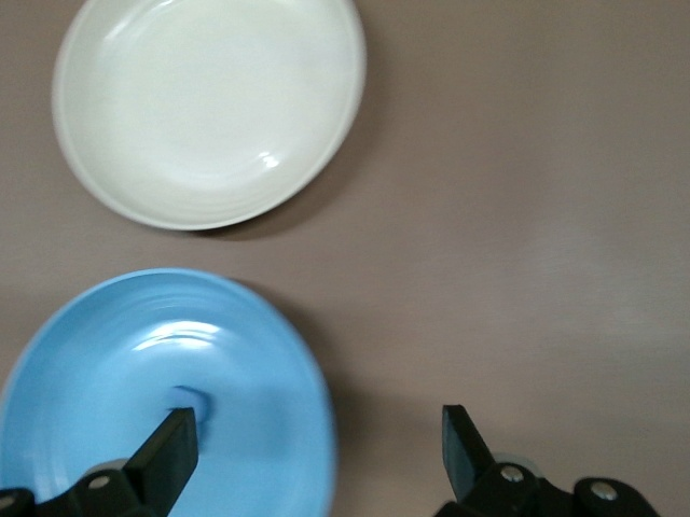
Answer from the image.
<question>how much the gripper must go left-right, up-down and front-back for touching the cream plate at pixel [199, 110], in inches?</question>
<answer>Go 3.4 inches left, 5.7 inches up and 5.2 inches forward.</answer>
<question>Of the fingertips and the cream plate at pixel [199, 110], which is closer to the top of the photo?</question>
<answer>The cream plate at pixel [199, 110] is nearer the top of the photo than the fingertips.</answer>
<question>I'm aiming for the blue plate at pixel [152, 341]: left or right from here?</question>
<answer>Left for the blue plate at pixel [152, 341].</answer>
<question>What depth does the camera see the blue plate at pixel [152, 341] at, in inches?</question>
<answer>It's 9.8 inches away.</answer>
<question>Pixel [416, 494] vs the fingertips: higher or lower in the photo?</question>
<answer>In the photo, pixel [416, 494] appears lower than the fingertips.</answer>
